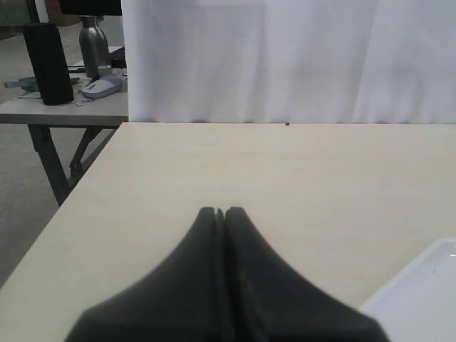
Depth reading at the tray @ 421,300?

approx. 356 mm

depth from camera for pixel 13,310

approx. 355 mm

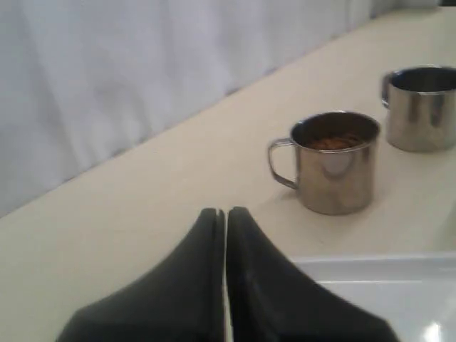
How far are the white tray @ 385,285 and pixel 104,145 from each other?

approx. 465 mm

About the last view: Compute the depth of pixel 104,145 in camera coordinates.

approx. 591 mm

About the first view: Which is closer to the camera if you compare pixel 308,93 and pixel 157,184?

pixel 157,184

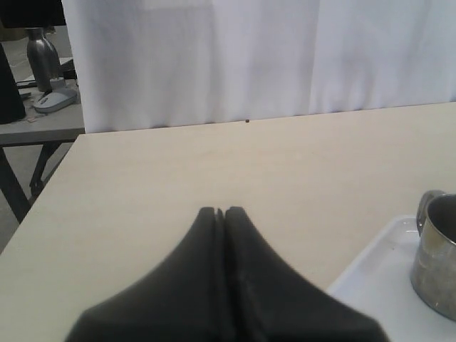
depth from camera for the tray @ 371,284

approx. 365 mm

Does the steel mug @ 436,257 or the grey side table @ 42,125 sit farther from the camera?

the grey side table

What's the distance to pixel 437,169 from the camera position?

approx. 542 mm

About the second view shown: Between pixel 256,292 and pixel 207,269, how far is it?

approx. 14 mm

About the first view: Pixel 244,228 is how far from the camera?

approx. 99 mm

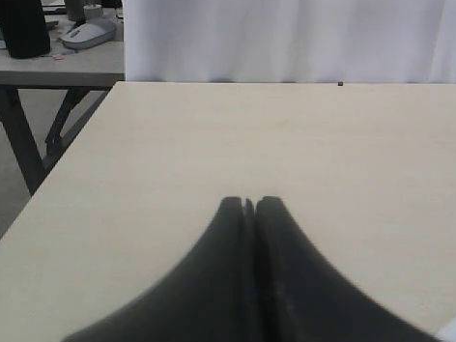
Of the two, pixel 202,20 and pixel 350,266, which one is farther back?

pixel 202,20

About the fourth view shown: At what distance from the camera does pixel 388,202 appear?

approx. 479 mm

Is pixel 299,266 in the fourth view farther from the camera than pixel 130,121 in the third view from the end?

no

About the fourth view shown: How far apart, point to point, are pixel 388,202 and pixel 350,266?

approx. 100 mm

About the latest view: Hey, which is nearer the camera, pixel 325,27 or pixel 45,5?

pixel 325,27

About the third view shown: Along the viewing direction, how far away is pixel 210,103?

approx. 734 mm

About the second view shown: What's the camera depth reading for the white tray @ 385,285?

approx. 291 mm

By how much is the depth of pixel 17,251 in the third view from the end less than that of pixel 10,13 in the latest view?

485 mm

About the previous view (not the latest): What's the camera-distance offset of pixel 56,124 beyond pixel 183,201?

approx. 394 mm

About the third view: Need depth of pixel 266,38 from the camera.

approx. 676 mm

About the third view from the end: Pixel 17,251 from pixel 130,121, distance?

approx. 261 mm

